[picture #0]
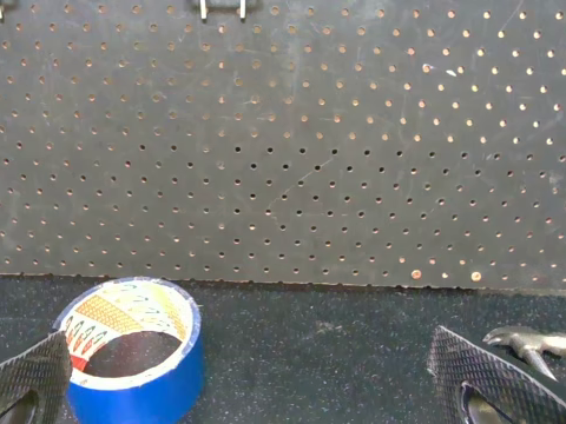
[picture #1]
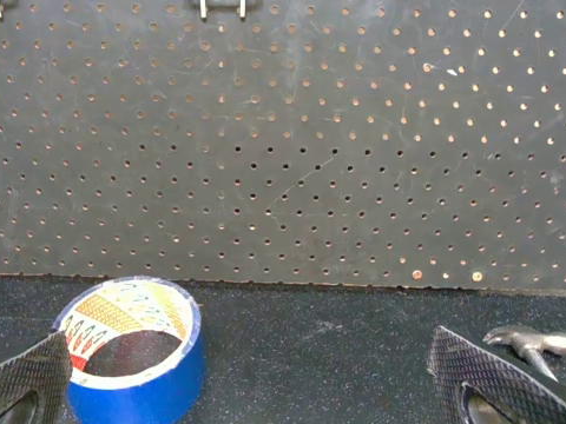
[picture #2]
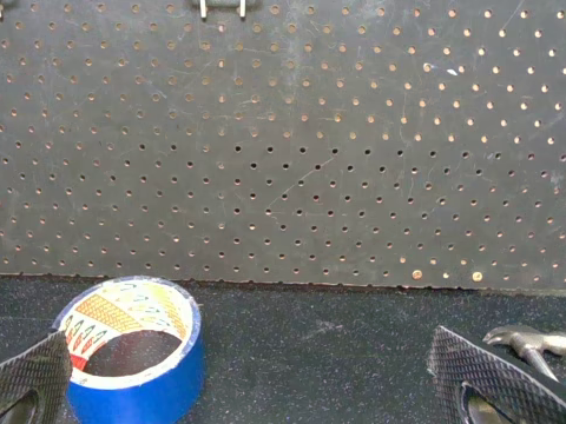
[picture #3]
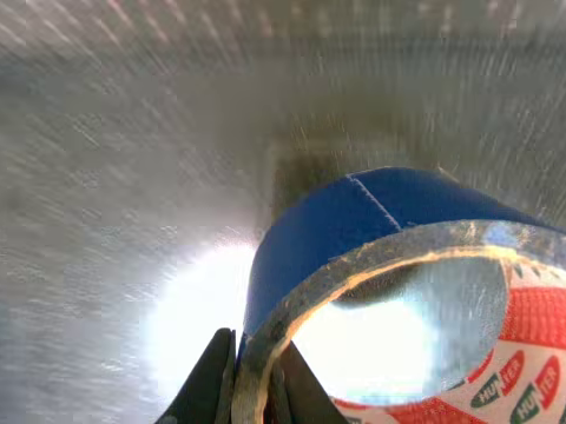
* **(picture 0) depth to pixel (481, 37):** 11in
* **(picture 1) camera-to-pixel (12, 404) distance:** 3in
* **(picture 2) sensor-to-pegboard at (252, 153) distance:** 12in
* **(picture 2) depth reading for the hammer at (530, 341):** 11in
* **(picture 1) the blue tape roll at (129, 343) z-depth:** 11in
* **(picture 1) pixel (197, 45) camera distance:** 11in
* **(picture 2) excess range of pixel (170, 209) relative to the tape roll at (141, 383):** 5in
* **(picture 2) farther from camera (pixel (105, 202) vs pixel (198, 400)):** pixel (105, 202)
